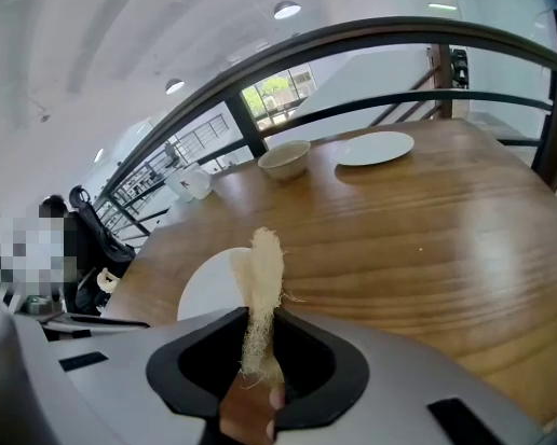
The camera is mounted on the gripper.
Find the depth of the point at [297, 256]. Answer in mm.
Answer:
Approximately 205 millimeters.
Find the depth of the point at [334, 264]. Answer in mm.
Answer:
Approximately 179 millimeters.
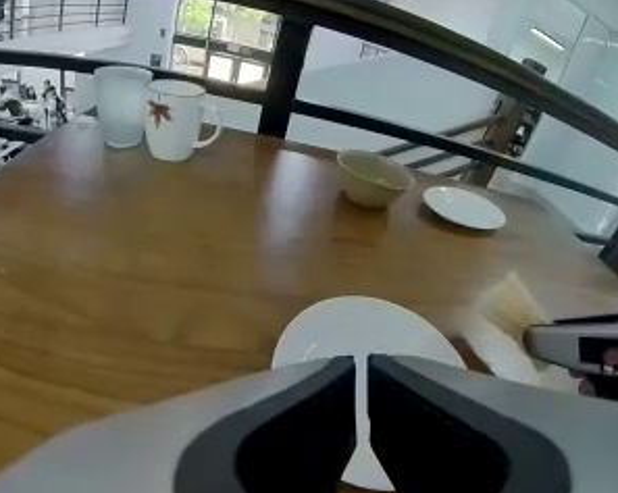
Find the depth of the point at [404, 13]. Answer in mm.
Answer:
Approximately 463 millimeters.
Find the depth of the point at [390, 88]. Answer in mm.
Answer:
Approximately 1868 millimeters.
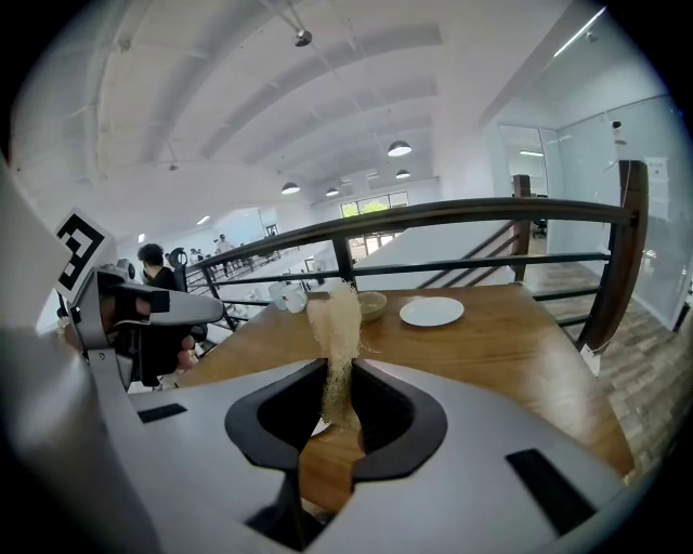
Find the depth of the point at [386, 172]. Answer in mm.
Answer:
Approximately 4466 millimeters.
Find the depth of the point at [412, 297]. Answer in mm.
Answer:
Approximately 522 millimeters.
